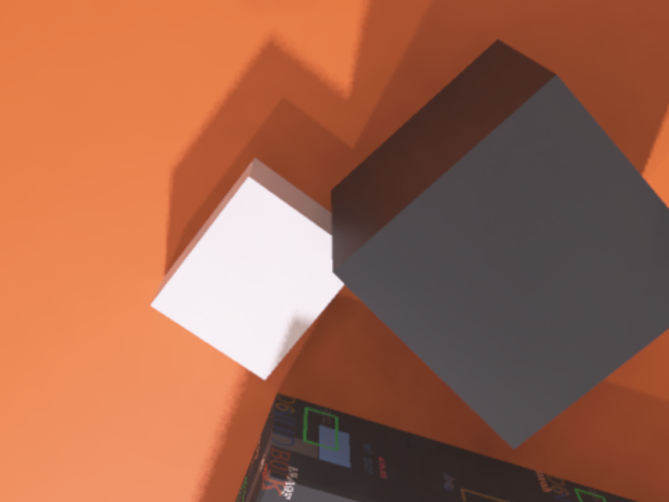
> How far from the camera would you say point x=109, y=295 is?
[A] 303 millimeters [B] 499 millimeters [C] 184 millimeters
[C] 184 millimeters
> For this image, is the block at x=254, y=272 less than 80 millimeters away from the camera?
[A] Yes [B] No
[B] No
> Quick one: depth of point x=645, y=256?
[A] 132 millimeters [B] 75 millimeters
[A] 132 millimeters
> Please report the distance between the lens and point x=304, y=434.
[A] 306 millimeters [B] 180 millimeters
[B] 180 millimeters
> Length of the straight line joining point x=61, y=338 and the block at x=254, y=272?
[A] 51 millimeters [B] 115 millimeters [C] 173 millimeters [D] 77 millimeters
[A] 51 millimeters
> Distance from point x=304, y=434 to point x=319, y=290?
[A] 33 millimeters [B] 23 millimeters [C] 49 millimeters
[A] 33 millimeters
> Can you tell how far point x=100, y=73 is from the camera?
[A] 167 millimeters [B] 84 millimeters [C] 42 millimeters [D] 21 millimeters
[A] 167 millimeters
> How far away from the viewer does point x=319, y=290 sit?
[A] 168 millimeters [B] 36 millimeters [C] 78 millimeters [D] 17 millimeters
[A] 168 millimeters
